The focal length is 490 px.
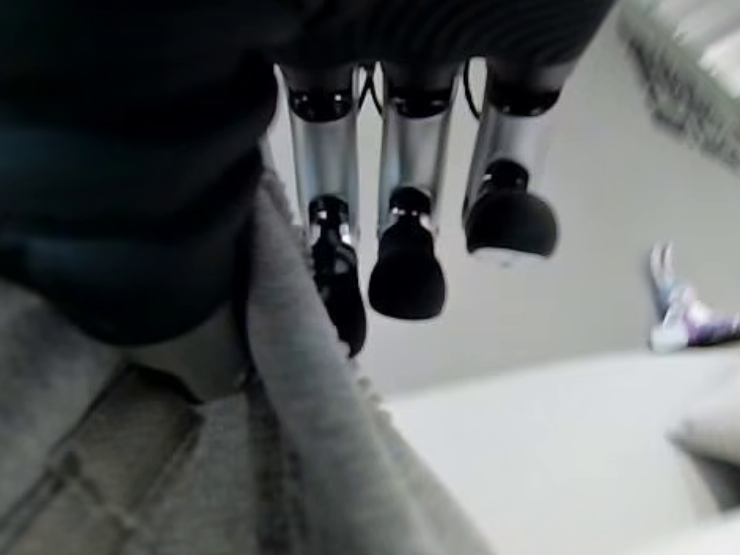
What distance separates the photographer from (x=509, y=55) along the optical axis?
8.6 cm

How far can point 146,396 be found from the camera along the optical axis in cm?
8.7

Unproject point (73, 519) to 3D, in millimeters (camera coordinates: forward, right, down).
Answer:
(73, -45, 37)

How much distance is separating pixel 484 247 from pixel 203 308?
6.7 centimetres

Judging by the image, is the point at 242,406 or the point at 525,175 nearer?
the point at 242,406

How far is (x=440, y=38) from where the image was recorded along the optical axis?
79 mm

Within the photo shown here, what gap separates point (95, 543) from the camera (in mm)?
74

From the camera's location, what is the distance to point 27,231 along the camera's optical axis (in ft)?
0.220

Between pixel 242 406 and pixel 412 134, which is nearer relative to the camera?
pixel 242 406

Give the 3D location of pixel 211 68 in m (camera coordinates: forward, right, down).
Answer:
(0.058, -0.018, -0.024)

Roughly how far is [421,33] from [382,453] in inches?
2.62

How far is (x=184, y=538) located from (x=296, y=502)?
0.064 feet

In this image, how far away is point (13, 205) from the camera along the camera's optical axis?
61mm

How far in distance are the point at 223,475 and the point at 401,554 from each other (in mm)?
34

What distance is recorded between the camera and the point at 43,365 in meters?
0.073

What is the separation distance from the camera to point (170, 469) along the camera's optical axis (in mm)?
84

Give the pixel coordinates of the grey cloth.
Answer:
(154, 496)

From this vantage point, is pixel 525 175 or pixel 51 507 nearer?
pixel 51 507
